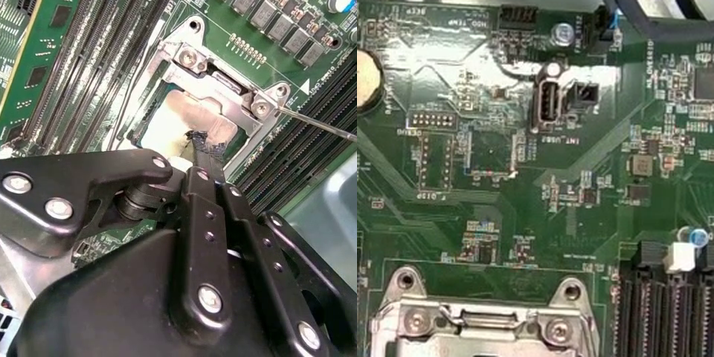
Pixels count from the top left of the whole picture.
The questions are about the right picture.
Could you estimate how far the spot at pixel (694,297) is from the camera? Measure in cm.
18.4 cm

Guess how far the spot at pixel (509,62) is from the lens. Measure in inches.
7.4 in

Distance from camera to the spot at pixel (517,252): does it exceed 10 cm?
yes

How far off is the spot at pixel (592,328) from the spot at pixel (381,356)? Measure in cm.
7.0 cm

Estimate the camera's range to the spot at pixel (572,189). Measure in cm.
18.6 cm

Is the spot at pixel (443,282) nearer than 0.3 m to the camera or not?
yes

